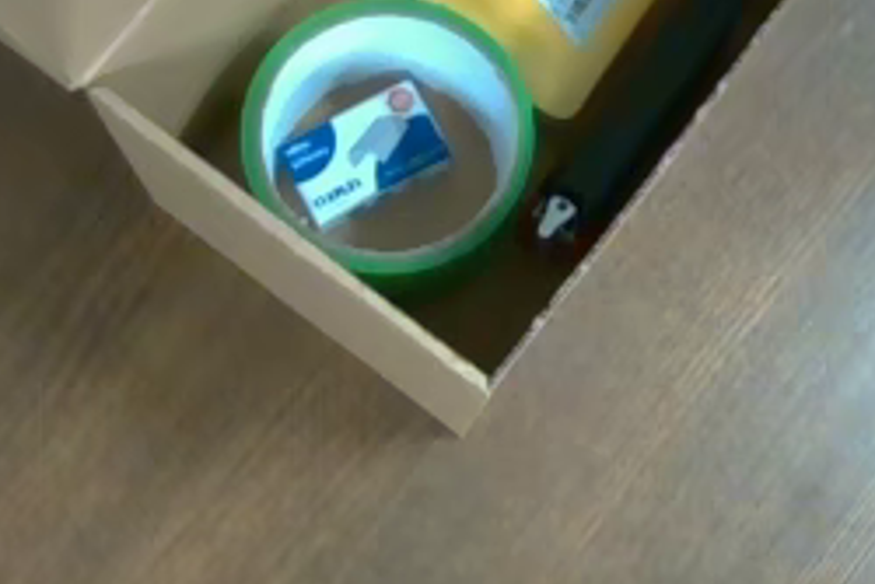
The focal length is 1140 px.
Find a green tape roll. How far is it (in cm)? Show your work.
Location: (383, 33)
Edges: (278, 45), (506, 219)
Apparent span = sqrt((506 - 278)**2 + (219 - 45)**2) = 287 px
Actual span ~ 8.9 cm
Distance from the camera = focal length * actual span / apparent span = 1140 * 8.9 / 287 = 35.4 cm
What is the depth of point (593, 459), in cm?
38.0
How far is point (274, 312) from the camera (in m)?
0.389
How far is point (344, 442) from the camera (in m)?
0.382
